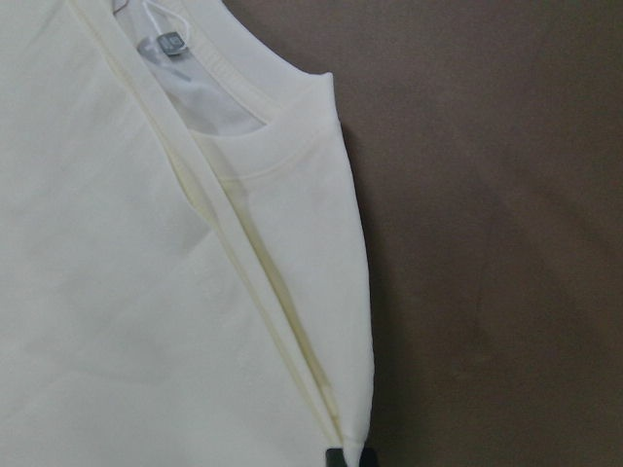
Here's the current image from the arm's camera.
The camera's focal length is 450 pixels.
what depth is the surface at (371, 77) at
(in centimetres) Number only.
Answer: 20.7
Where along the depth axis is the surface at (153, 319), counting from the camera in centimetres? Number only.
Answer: 22.9
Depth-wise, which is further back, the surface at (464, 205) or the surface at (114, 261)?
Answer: surface at (114, 261)
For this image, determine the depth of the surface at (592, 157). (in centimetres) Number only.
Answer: 18.0
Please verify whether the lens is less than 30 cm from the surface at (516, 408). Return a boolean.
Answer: true
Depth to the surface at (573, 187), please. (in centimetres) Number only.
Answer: 18.2
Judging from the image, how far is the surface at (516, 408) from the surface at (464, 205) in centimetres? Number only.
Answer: 8.5
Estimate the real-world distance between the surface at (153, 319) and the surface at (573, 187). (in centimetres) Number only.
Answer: 20.2
